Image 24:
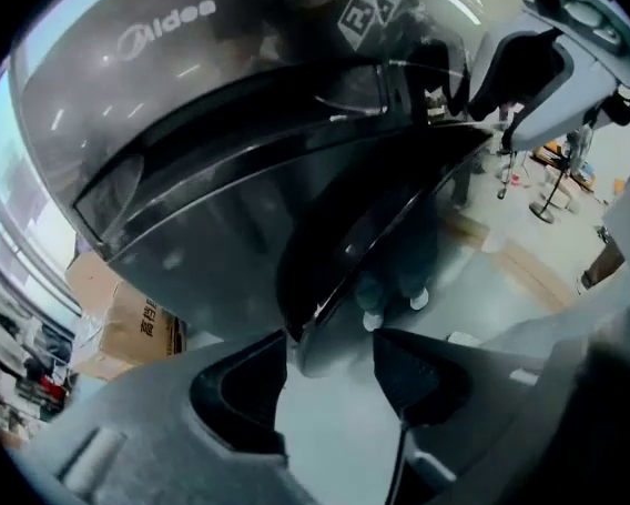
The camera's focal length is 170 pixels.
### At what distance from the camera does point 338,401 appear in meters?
0.514

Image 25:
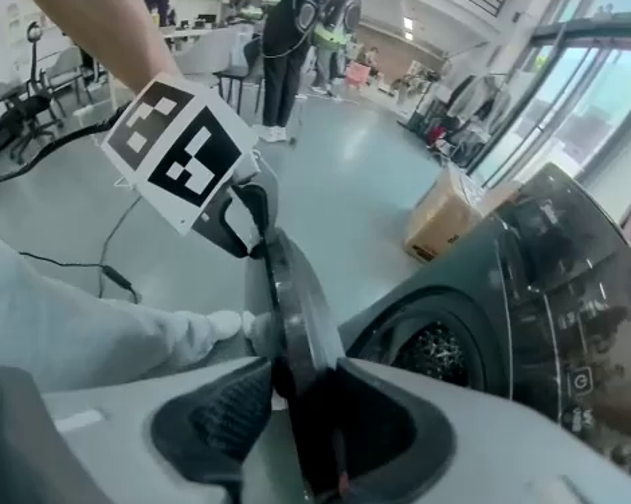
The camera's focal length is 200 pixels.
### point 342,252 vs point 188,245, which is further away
point 342,252

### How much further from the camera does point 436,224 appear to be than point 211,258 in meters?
0.182

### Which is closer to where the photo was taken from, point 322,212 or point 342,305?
point 342,305

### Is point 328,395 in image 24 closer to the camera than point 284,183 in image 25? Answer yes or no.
yes

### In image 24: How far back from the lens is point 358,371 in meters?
0.574

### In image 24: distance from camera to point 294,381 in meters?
0.600

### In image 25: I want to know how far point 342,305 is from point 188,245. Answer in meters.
0.774

